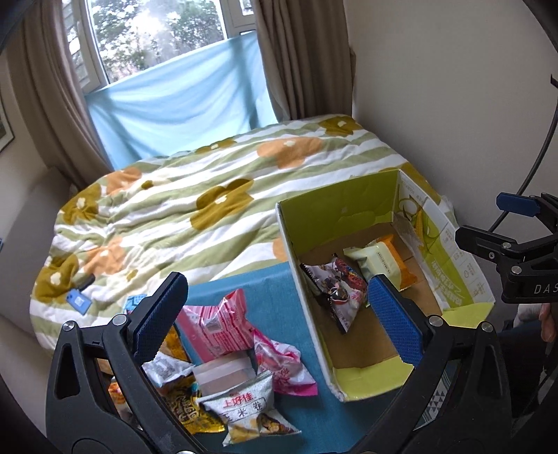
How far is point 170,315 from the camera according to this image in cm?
8.3

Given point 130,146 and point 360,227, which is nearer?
point 360,227

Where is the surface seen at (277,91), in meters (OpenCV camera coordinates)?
(-0.010, -0.681, 1.058)

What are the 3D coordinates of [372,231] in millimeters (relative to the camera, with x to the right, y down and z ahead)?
(182, 32, 387)

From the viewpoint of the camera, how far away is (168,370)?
0.213 meters

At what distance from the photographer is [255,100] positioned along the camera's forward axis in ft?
4.000

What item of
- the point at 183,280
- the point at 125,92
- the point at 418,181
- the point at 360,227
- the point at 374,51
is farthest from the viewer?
the point at 125,92

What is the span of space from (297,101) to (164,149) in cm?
88.2

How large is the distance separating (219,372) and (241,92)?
133.4 centimetres

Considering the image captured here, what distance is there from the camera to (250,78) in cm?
109.8

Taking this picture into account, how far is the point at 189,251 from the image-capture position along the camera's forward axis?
638 mm

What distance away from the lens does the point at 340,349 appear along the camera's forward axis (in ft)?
0.837

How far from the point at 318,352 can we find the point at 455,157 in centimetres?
83.3

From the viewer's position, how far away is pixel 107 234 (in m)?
0.760

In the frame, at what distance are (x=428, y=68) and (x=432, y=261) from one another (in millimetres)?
752

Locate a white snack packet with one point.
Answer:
[249, 412]

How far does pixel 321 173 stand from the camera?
79.3 cm

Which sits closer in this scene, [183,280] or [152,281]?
[183,280]
